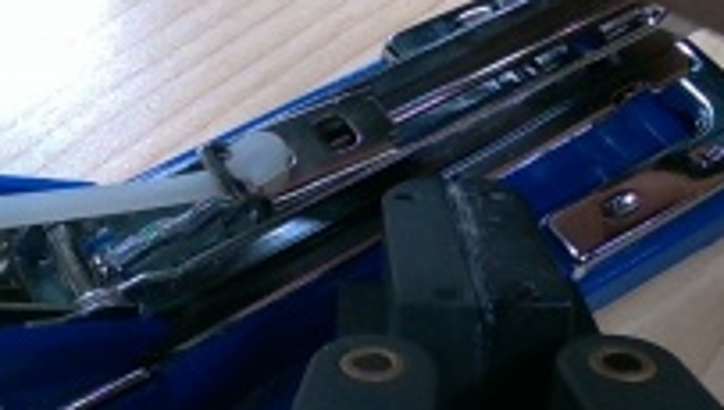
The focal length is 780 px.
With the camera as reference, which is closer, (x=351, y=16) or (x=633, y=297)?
(x=633, y=297)

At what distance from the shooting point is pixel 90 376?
94 mm

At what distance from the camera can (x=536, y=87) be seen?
0.380ft

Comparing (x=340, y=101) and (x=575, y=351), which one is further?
(x=340, y=101)

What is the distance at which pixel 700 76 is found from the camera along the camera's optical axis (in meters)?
0.129

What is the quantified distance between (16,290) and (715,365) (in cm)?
9.9

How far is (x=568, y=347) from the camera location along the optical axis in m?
0.072

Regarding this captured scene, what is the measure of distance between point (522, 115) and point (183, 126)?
6.4 cm

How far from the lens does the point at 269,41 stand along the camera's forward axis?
159 mm

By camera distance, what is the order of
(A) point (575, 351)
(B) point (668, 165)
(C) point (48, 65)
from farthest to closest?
(C) point (48, 65) → (B) point (668, 165) → (A) point (575, 351)

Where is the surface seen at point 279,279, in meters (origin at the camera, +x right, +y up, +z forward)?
(-0.010, -0.009, 0.097)

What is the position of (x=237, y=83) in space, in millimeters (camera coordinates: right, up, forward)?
(-24, 23, 152)

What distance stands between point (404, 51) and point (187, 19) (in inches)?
2.14

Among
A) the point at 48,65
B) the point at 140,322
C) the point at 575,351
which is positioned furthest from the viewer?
the point at 48,65

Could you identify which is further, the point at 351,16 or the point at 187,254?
the point at 351,16

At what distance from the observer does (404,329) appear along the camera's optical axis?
7.6cm

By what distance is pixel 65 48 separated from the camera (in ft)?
0.518

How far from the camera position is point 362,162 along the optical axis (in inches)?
3.64

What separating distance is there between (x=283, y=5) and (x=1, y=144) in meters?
0.063

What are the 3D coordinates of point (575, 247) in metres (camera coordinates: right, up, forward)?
(0.031, -0.006, 0.111)

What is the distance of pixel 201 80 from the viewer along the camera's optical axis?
153 millimetres

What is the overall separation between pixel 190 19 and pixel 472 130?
0.265 ft
